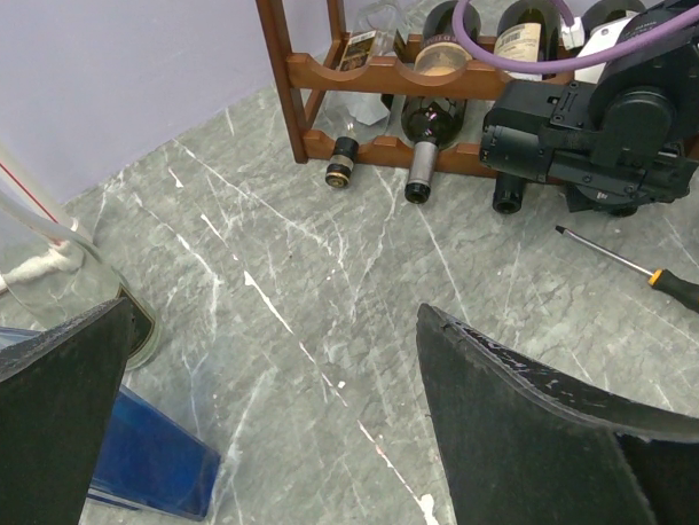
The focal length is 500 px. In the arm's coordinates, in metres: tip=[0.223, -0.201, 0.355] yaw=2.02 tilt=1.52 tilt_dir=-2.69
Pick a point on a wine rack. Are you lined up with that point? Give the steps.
Wine rack: pixel (384, 77)
Going straight down, the gripper lands at: (349, 509)
Gap right in the picture ≈ 0.070 m
Gap up in the picture ≈ 0.379 m
Picture right, in the arm's axes = (cos(yaw), sin(yaw)) = (cos(2.02), sin(2.02)) = (-0.434, 0.901)
Picture up, in the arm's axes = (-sin(yaw), cos(yaw)) = (-0.901, -0.434)
Move = gap right × picture right + gap up × picture up = 0.070 × (-0.434, 0.901) + 0.379 × (-0.901, -0.434) = (-0.372, -0.101) m
Target = tip + move = (0.223, -0.201) + (-0.372, -0.101) = (-0.149, -0.302) m
Distance to move = √((-0.372)² + (-0.101)²) = 0.385 m
Lined up (within 0.02 m)? 0.385 ≥ 0.02, so no
